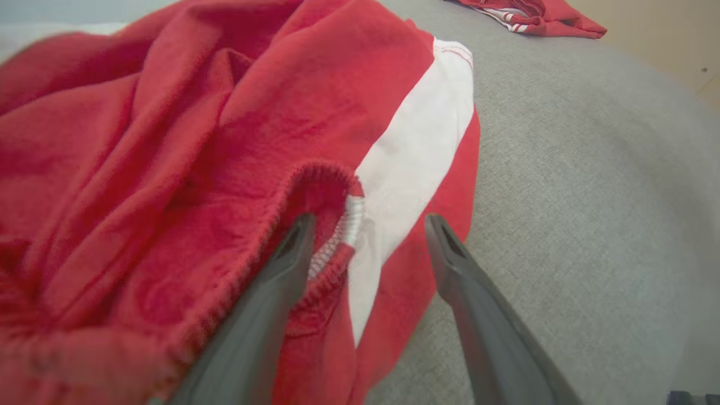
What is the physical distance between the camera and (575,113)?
25.7cm

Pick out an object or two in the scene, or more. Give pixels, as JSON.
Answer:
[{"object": "gathered waistband", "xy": [337, 225]}]

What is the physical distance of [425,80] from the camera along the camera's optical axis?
0.156 meters

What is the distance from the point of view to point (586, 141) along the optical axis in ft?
0.751

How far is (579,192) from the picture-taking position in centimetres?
18.7

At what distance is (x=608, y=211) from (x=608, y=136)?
11.3 centimetres

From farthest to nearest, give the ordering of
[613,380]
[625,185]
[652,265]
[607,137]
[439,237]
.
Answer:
1. [607,137]
2. [625,185]
3. [652,265]
4. [613,380]
5. [439,237]

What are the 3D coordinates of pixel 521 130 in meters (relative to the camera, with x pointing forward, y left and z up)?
(0.215, -0.129, 0.067)

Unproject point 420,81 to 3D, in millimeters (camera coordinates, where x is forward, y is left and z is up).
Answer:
(155, -34, 76)

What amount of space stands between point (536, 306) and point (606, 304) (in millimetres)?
48

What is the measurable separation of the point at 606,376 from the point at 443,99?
0.162 metres

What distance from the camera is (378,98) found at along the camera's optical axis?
0.465 feet

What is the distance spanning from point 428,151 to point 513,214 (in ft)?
0.222

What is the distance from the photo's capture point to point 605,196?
7.55 inches

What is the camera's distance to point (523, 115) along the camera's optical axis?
22.9cm

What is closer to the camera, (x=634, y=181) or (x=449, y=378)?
(x=449, y=378)

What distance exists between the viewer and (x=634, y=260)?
0.164 m

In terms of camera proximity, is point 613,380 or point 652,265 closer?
point 613,380
